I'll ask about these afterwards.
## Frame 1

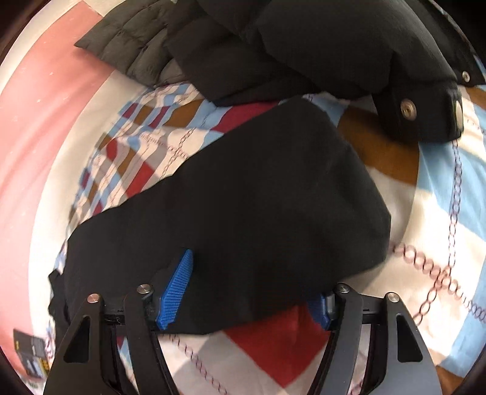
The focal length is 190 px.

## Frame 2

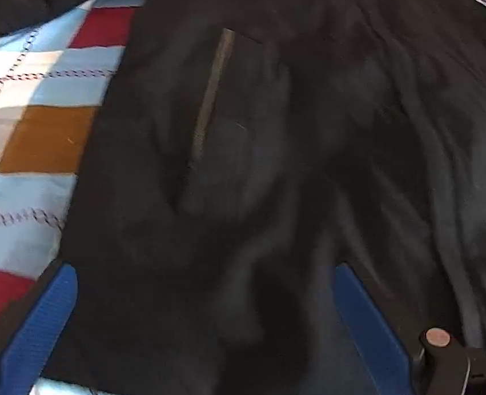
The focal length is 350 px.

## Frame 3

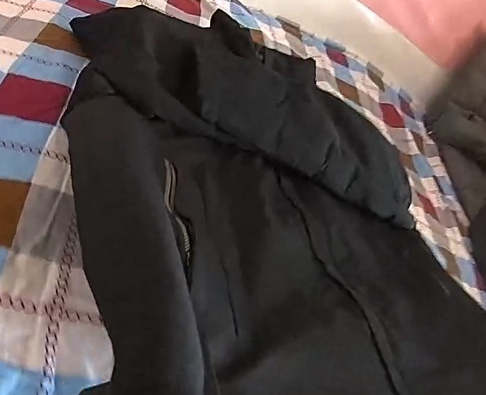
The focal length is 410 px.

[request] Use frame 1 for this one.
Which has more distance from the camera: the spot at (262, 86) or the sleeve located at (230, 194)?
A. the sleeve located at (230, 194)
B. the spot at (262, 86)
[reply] B
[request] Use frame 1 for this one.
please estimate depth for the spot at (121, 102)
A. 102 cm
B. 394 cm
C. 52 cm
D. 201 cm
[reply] C
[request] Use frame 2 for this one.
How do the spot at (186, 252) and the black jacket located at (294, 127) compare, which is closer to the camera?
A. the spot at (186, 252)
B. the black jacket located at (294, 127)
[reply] A
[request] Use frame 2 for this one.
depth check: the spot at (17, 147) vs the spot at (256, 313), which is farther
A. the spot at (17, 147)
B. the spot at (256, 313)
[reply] A
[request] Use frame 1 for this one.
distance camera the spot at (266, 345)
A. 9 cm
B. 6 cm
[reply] A
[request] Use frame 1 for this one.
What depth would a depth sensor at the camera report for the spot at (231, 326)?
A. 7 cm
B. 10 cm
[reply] B
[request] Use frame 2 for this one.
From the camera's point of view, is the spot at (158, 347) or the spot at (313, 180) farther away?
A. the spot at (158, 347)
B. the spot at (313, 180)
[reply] B
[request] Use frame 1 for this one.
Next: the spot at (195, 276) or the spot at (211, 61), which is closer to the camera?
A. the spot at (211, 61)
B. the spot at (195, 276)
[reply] B
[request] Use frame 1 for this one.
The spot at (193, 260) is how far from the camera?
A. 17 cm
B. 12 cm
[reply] B
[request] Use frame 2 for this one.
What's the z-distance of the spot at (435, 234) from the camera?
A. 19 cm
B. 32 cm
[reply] A
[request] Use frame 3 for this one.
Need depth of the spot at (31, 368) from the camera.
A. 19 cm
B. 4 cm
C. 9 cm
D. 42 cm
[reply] A
